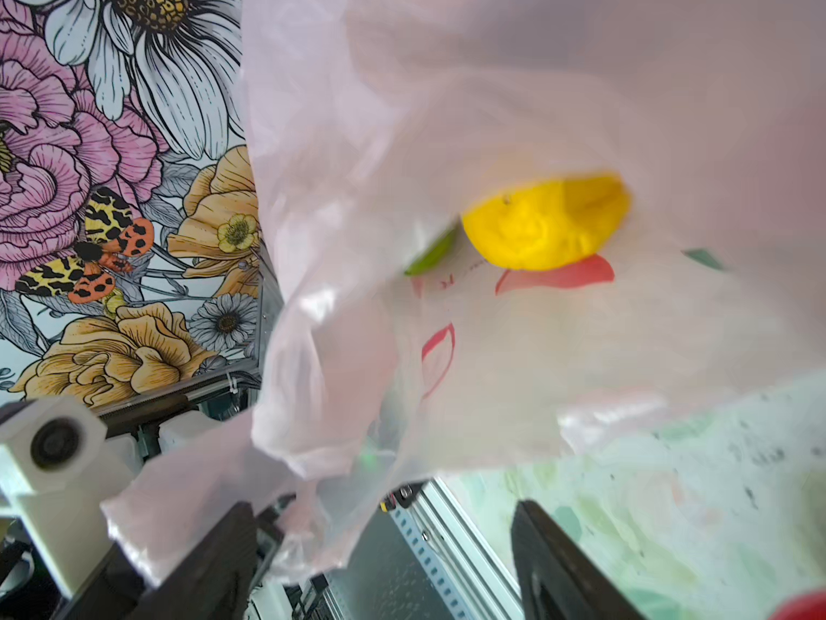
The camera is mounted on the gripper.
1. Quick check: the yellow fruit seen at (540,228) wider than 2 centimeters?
Yes
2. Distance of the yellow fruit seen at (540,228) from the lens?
Roughly 6.1 inches
